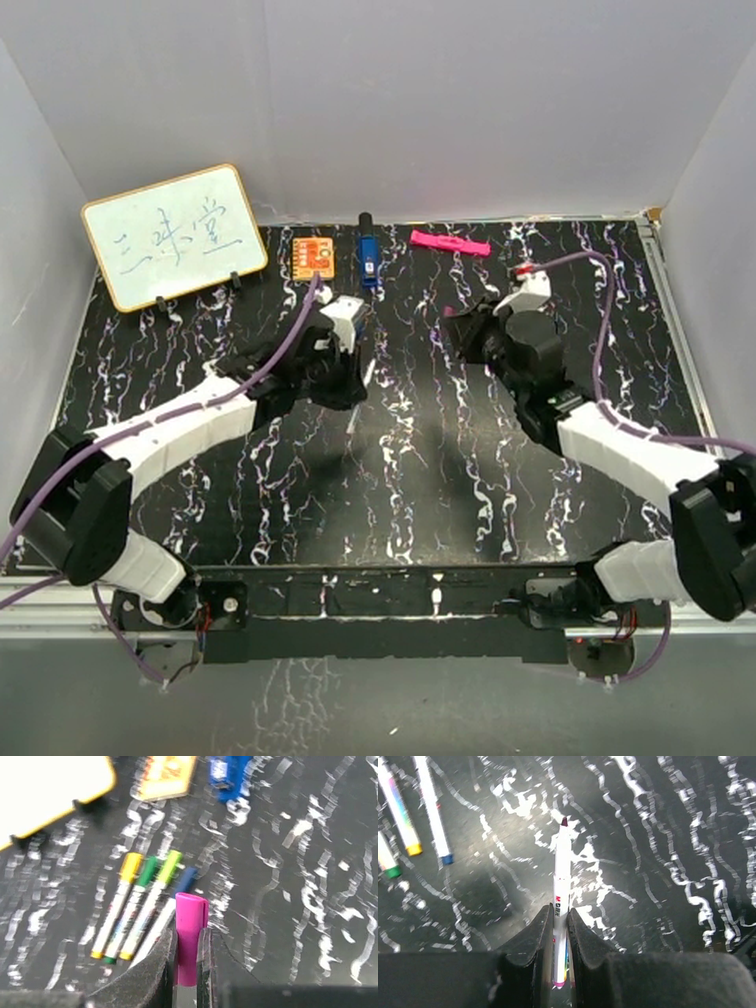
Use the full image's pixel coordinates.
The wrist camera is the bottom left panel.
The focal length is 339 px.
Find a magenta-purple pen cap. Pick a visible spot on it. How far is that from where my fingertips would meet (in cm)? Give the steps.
Where the fingertips would meet: pixel (191, 934), depth: about 14.9 cm
Magenta-purple pen cap: pixel (189, 919), depth: about 14.2 cm
Forward = object depth - fingertip depth = 14.2 - 14.9 = -0.7 cm
Right of the fingertips: about -0.1 cm
Down from the fingertips: about -0.7 cm
Distance = sqrt(forward^2 + right^2 + down^2) = sqrt((-0.7)^2 + (-0.1)^2 + (-0.7)^2) = 1.0 cm
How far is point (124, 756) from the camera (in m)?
0.579
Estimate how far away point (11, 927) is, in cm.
53.8
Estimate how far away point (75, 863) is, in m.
0.523
